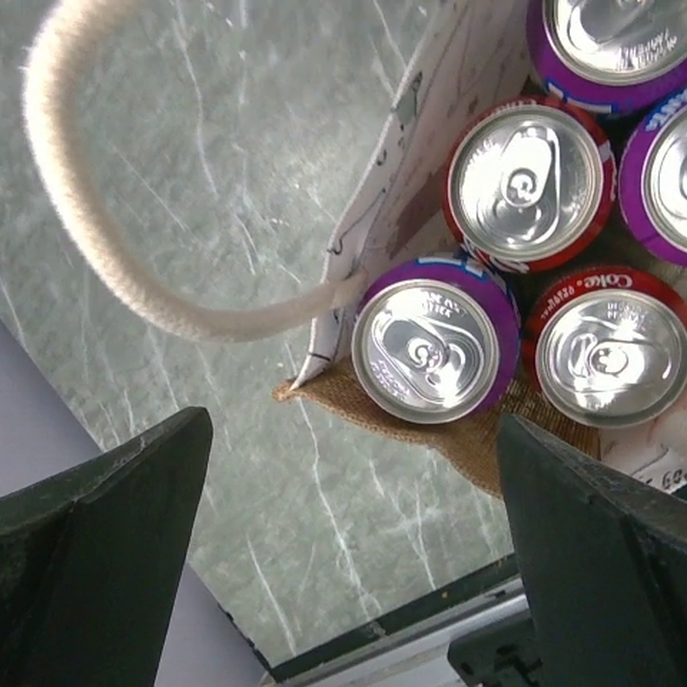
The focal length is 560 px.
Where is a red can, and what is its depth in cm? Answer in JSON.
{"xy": [531, 172], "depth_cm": 19.9}
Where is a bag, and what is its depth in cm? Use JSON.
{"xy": [470, 65], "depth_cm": 20.7}
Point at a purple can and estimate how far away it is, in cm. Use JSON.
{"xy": [610, 56], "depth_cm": 18.2}
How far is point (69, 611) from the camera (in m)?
0.08
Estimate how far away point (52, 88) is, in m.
0.12
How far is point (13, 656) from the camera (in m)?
0.07
